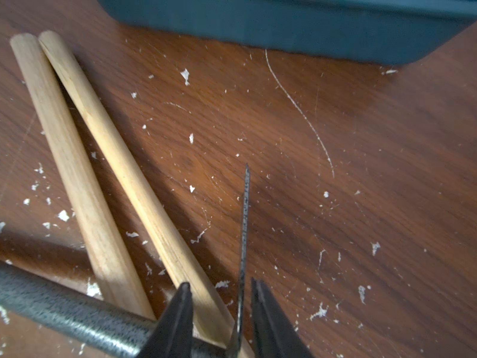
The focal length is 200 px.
How should I move — left/right, up/down — so the gripper aims at the small hoe at (43,297)? No need to be exact. Write numbers in words. left eleven centimetres, down three centimetres
How far forward is the small hoe at (43,297), measured from the fingertips along where the gripper points? No need to be exact. Write numbers in words. two centimetres
